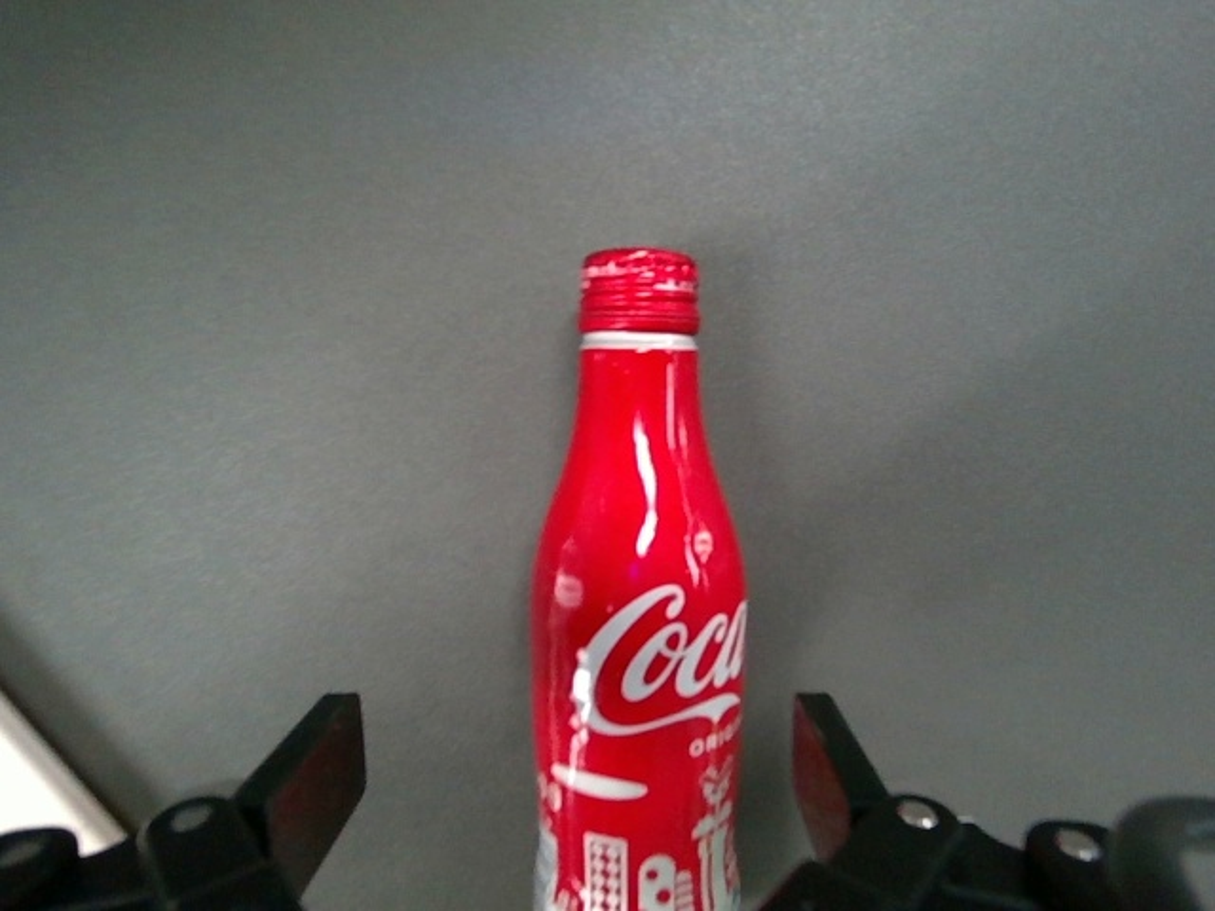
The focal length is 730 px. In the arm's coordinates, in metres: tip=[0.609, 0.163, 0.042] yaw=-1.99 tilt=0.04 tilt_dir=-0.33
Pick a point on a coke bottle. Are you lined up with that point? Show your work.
Coke bottle: pixel (642, 627)
Going straight down, the gripper lands at: (570, 707)
Offset right in the picture ≈ 0.016 m
Offset up in the picture ≈ 0.018 m
Picture right, in the arm's axes = (cos(yaw), sin(yaw)) = (cos(-1.99), sin(-1.99)) = (-0.407, -0.913)
Picture up, in the arm's axes = (-sin(yaw), cos(yaw)) = (0.913, -0.407)
Move = offset right × picture right + offset up × picture up = 0.016 × (-0.407, -0.913) + 0.018 × (0.913, -0.407) = (0.010, -0.022) m
Goal = tip + move = (0.609, 0.163) + (0.010, -0.022) = (0.619, 0.141) m
Length of the move = √(0.010² + (-0.022)²) = 0.024 m
Lined up (within 0.02 m)? 0.024 ≥ 0.02, so no
